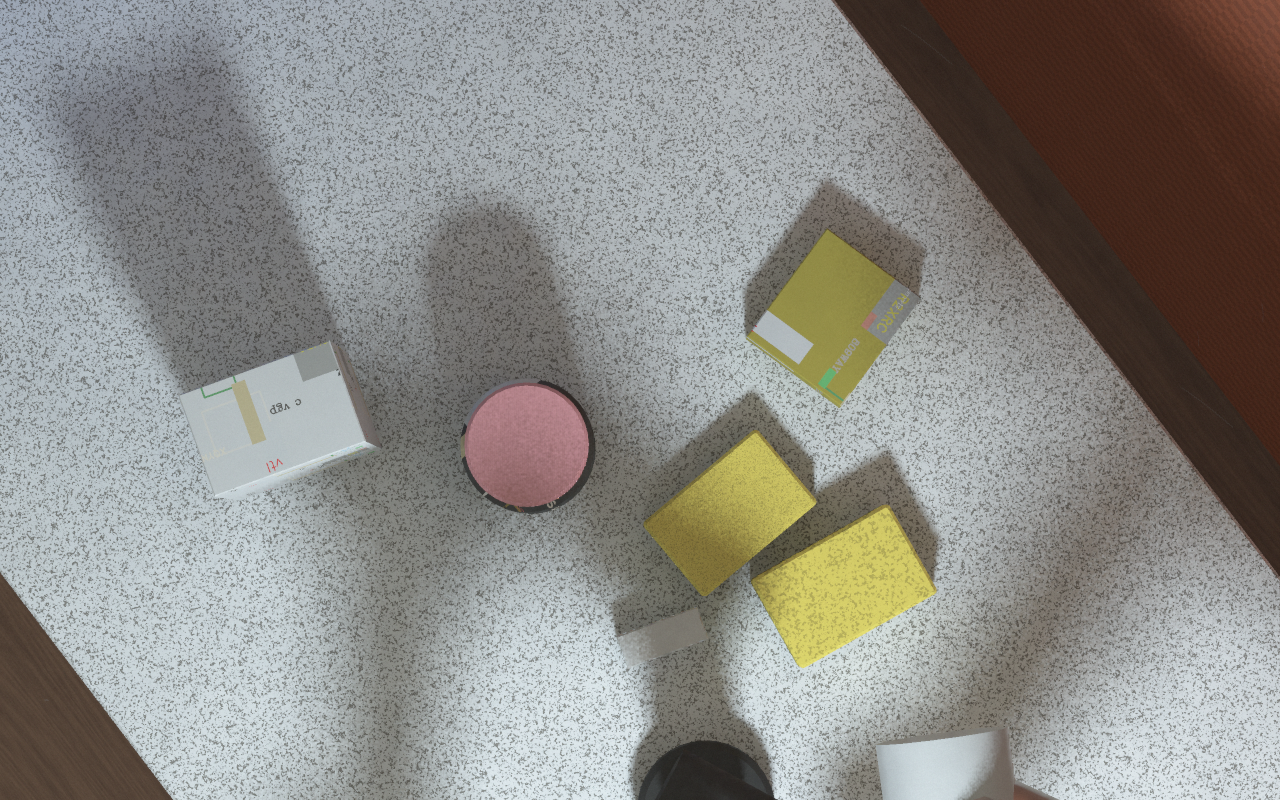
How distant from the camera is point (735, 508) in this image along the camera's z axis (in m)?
2.658

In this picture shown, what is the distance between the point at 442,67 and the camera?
2698 millimetres

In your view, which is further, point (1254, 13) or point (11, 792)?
point (11, 792)

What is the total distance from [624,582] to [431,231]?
0.835 feet

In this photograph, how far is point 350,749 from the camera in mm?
2681

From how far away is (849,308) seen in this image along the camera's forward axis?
2662 millimetres

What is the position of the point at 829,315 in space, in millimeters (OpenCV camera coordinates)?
(119, -53, 2662)

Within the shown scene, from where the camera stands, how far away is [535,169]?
2695mm

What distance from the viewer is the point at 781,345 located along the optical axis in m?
2.661

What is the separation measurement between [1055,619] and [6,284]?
2.292 ft

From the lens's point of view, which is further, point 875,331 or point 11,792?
point 11,792

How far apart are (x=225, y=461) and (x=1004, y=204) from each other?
3.881 ft

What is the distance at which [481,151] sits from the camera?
2.696 metres

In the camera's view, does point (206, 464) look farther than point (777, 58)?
No

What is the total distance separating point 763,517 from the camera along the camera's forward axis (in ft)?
8.721

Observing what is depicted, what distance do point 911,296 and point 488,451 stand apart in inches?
11.48

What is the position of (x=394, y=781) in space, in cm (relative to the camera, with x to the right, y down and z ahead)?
(-15.5, 24.1, 268.0)
